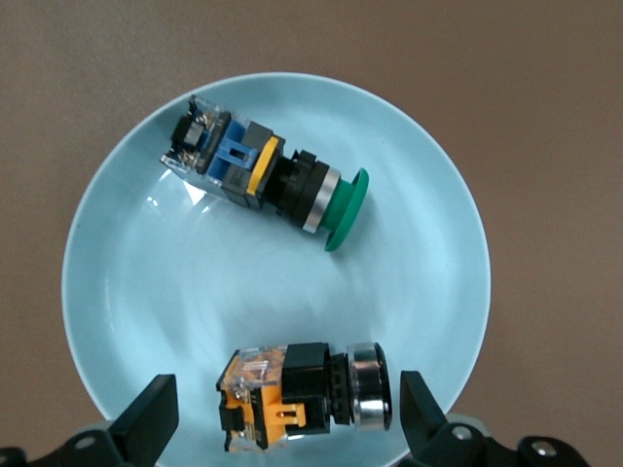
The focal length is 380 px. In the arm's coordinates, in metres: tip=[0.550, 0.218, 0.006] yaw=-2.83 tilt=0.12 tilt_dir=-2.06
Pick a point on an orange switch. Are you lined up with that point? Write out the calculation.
Orange switch: pixel (296, 396)
Going straight down, the gripper lands at: (290, 380)
Offset right in the image ~ 0.001 m
Offset up in the image ~ 0.001 m
Image right, in the arm's axes = (cos(yaw), sin(yaw)) = (cos(-2.83), sin(-2.83)) = (-0.952, -0.307)
Image up, in the arm's axes = (-sin(yaw), cos(yaw)) = (0.307, -0.952)
Move = offset right * image right + offset up * image up = 0.001 * (-0.952, -0.307) + 0.001 * (0.307, -0.952) = (-0.001, -0.001) m
Target = tip + move = (0.550, 0.218) + (-0.001, -0.001) = (0.549, 0.217) m
Length of the move = sqrt((-0.001)**2 + (-0.001)**2) = 0.001 m
Lined up (within 0.02 m)? 0.001 < 0.02, so yes
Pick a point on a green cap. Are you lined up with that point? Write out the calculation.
Green cap: pixel (344, 208)
Going straight down, the gripper lands at: (290, 380)
Offset right in the image ~ 0.023 m
Offset up in the image ~ 0.075 m
Image right, in the arm's axes = (cos(yaw), sin(yaw)) = (cos(-2.83), sin(-2.83)) = (-0.952, -0.307)
Image up, in the arm's axes = (-sin(yaw), cos(yaw)) = (0.307, -0.952)
Move = offset right * image right + offset up * image up = 0.023 * (-0.952, -0.307) + 0.075 * (0.307, -0.952) = (0.001, -0.078) m
Target = tip + move = (0.550, 0.218) + (0.001, -0.078) = (0.551, 0.140) m
Length of the move = sqrt(0.001**2 + (-0.078)**2) = 0.078 m
Lined up (within 0.02 m)? 0.078 >= 0.02, so no
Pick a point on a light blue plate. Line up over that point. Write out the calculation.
Light blue plate: pixel (145, 292)
Going straight down, the gripper lands at: (290, 380)
Offset right in the image ~ -0.066 m
Offset up in the image ~ 0.038 m
Image right, in the arm's axes = (cos(yaw), sin(yaw)) = (cos(-2.83), sin(-2.83)) = (-0.952, -0.307)
Image up, in the arm's axes = (-sin(yaw), cos(yaw)) = (0.307, -0.952)
Move = offset right * image right + offset up * image up = -0.066 * (-0.952, -0.307) + 0.038 * (0.307, -0.952) = (0.074, -0.016) m
Target = tip + move = (0.550, 0.218) + (0.074, -0.016) = (0.624, 0.202) m
Length of the move = sqrt(0.074**2 + (-0.016)**2) = 0.076 m
Lined up before moving (within 0.02 m)? 0.076 >= 0.02, so no
